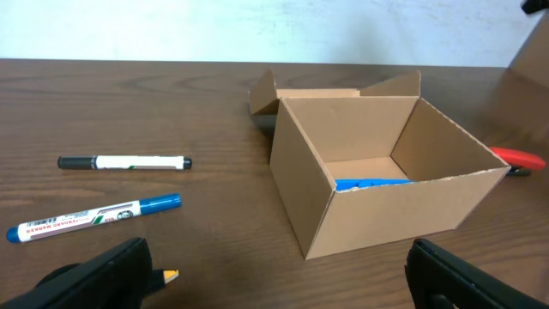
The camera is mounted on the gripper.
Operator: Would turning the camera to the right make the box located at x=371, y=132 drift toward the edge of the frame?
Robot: no
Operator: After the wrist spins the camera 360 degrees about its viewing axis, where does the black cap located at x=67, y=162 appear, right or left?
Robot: left
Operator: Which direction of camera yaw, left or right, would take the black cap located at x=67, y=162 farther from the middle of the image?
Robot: right
